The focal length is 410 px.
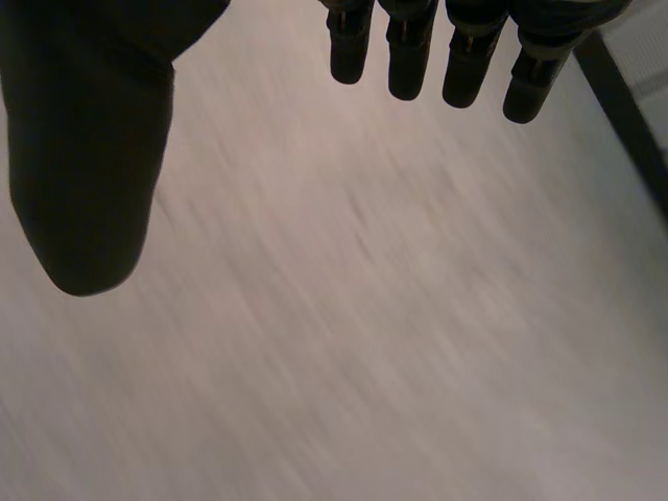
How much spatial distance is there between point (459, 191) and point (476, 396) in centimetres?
38.3

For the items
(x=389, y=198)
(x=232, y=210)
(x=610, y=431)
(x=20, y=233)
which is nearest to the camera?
(x=20, y=233)

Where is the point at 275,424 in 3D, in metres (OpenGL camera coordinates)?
(-0.077, -0.246, -0.569)

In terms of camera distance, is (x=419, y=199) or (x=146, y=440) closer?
(x=146, y=440)

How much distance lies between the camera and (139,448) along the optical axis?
49.1cm

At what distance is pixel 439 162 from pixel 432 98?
0.439ft

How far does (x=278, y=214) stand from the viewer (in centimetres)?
63.1

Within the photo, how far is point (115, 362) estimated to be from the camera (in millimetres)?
497

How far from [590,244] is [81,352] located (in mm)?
1035

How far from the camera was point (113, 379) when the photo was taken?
493 millimetres

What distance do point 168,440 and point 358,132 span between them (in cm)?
55.6

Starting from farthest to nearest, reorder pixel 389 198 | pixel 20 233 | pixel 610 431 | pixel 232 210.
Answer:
pixel 610 431 > pixel 389 198 > pixel 232 210 > pixel 20 233

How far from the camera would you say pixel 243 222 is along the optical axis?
604 millimetres

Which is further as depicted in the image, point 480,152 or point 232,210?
point 480,152

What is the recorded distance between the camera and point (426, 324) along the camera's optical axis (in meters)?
0.71

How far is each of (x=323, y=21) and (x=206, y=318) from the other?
0.56 m

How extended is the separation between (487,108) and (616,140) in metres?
0.49

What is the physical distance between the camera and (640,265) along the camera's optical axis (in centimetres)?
105.2

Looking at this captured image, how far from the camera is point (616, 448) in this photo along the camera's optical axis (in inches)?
34.34

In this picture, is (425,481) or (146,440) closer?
(146,440)

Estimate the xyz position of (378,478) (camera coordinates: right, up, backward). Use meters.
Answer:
(0.073, -0.353, -0.623)

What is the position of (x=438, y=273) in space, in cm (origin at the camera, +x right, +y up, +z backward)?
(19.7, -4.9, -74.6)

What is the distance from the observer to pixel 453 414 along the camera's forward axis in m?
0.71
